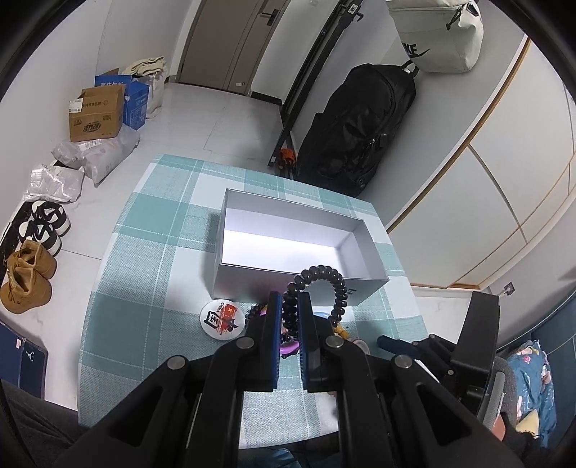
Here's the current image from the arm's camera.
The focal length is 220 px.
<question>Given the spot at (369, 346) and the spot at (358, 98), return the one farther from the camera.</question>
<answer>spot at (358, 98)</answer>
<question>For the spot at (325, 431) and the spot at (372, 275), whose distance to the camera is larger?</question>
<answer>spot at (372, 275)</answer>
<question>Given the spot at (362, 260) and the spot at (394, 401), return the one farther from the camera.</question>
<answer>spot at (362, 260)</answer>
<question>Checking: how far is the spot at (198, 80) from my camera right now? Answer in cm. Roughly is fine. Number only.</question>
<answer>175</answer>
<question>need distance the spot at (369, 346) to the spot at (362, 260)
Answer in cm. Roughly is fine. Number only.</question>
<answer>11</answer>
